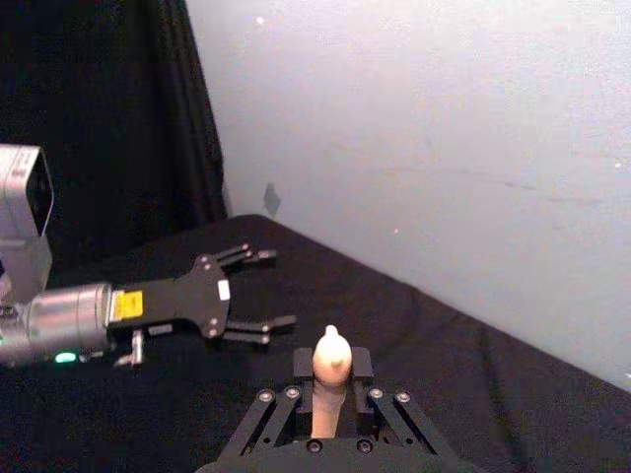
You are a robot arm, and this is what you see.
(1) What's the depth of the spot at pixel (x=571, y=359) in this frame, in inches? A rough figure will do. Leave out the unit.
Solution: 16
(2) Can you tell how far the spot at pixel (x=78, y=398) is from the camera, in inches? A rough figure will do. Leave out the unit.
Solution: 16
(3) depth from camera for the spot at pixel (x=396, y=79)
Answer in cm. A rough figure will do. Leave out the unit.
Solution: 46
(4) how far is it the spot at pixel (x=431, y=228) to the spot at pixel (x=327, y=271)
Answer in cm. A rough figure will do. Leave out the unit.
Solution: 18
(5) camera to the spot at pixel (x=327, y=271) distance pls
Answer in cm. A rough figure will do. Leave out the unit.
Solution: 61
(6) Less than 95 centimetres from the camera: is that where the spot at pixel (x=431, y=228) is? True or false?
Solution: true
